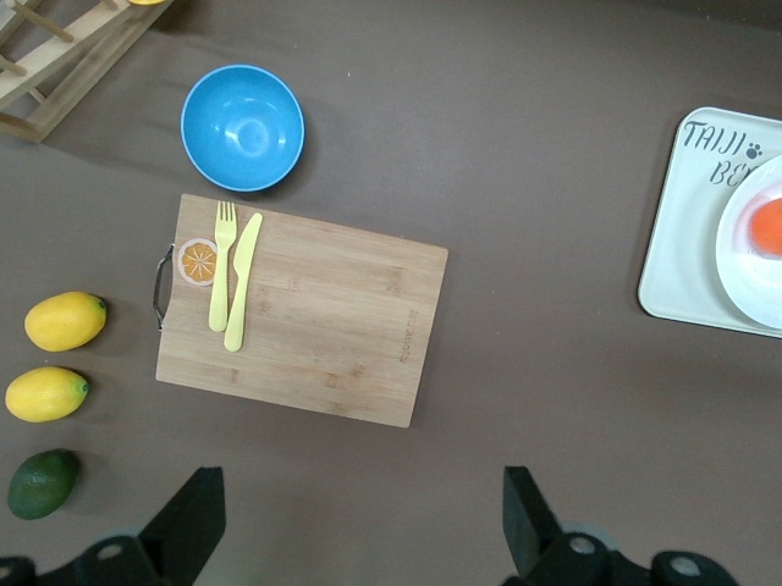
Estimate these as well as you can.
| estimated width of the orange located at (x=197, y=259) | 0.047 m |
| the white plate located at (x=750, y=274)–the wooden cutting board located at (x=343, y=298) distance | 0.528 m |
